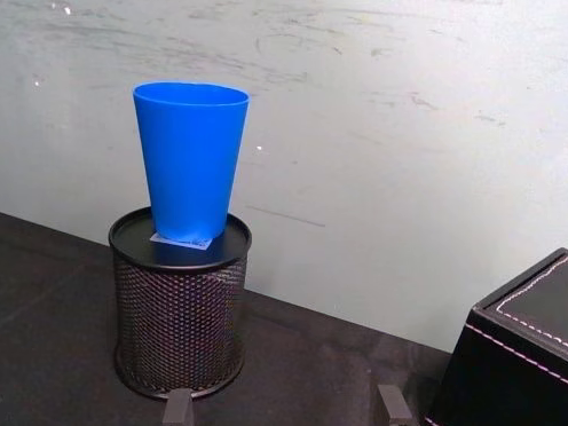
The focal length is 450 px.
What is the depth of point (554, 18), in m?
0.425
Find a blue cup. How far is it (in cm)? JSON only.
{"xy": [190, 166], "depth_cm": 23.6}
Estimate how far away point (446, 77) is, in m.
0.485
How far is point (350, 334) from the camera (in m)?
0.347
